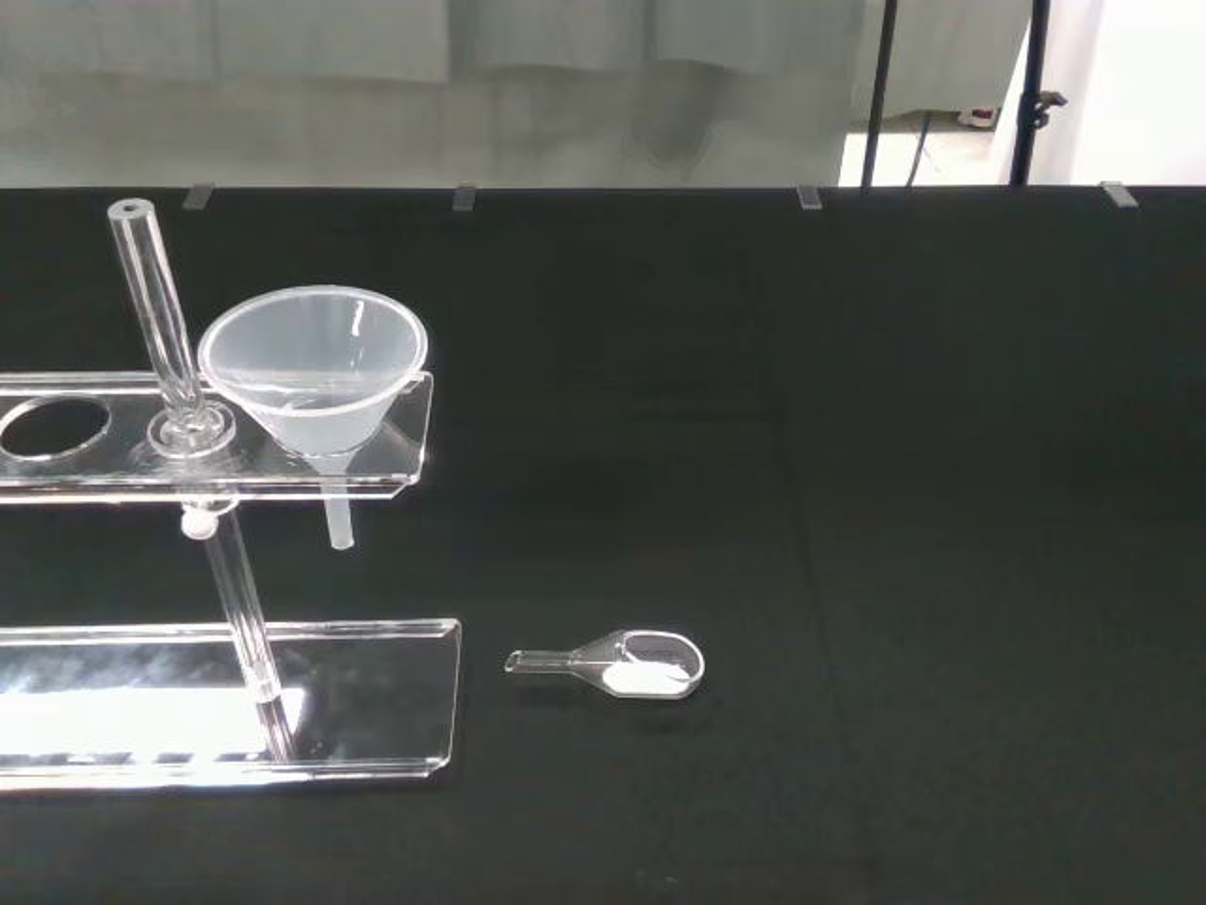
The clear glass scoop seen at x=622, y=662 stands 17 millimeters high.
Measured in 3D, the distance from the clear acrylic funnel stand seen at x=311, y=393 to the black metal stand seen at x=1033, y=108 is 998 millimeters.
